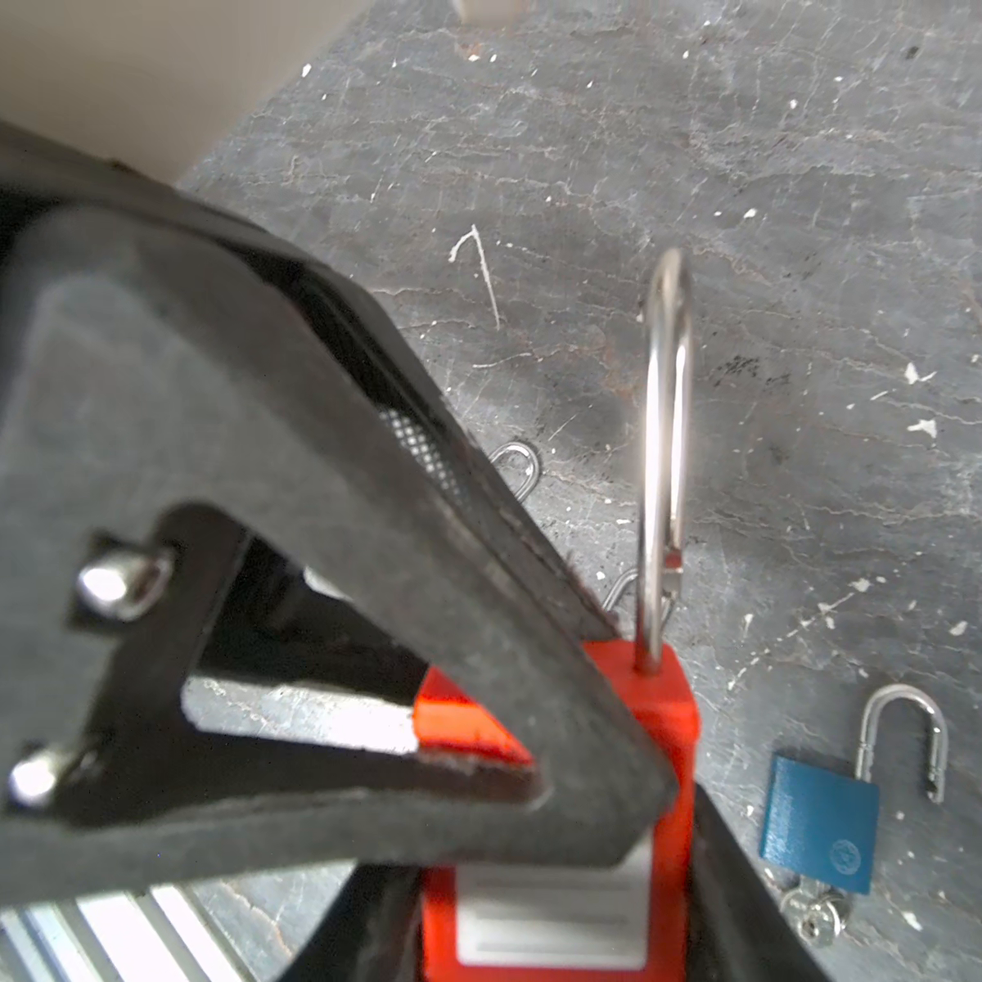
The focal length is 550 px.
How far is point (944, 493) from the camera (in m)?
0.234
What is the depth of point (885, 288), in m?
0.263
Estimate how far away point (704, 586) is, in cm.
24.3
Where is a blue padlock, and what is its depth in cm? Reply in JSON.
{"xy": [819, 823], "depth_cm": 20.0}
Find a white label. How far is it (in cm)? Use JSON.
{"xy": [535, 915], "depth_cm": 7.6}
